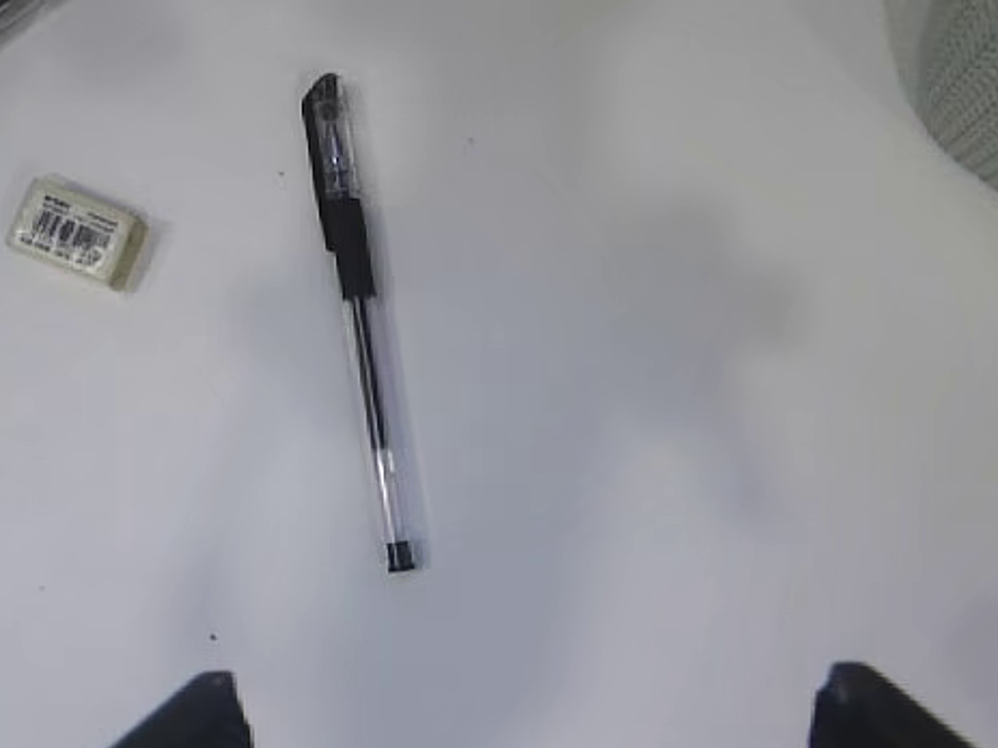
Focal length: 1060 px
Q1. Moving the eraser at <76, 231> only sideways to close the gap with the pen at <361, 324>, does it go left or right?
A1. right

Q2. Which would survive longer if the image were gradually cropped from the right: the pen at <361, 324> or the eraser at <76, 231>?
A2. the eraser

